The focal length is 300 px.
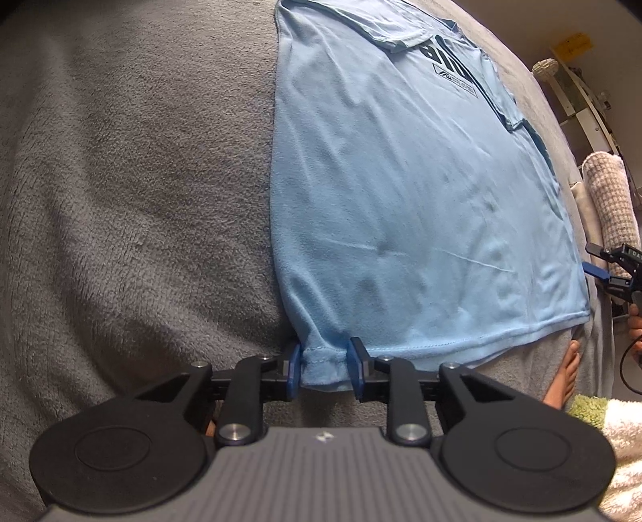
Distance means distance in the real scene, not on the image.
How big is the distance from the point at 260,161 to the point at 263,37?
12.6 centimetres

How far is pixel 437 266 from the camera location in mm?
198

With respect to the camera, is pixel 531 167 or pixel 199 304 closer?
pixel 199 304

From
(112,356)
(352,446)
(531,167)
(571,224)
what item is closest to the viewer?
(352,446)

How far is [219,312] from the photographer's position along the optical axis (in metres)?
0.132

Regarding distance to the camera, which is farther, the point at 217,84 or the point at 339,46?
the point at 339,46

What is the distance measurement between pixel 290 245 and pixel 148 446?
0.387ft

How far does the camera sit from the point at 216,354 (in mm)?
127

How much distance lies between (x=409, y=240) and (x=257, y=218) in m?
0.099

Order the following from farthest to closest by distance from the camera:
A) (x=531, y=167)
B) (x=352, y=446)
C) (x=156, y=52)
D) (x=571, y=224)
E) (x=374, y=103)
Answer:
(x=571, y=224) → (x=531, y=167) → (x=374, y=103) → (x=156, y=52) → (x=352, y=446)

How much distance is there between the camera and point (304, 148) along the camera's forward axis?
0.168 metres

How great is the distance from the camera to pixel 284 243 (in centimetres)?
15.1

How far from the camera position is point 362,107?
196 millimetres

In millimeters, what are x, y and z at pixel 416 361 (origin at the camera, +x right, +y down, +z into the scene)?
(58, 57, 175)

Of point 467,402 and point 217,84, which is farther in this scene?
point 217,84

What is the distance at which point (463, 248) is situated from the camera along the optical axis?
0.706 ft

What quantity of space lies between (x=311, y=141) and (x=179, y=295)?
0.118m

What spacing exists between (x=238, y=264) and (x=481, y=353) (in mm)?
188

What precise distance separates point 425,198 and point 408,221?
2.9cm

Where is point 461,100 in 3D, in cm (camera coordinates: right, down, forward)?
(16.3, -20.3, 28.4)

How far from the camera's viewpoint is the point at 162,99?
13.4 centimetres

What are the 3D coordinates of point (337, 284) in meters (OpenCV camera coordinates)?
(0.007, 0.007, 0.161)

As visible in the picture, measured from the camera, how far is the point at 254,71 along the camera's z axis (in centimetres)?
16.7
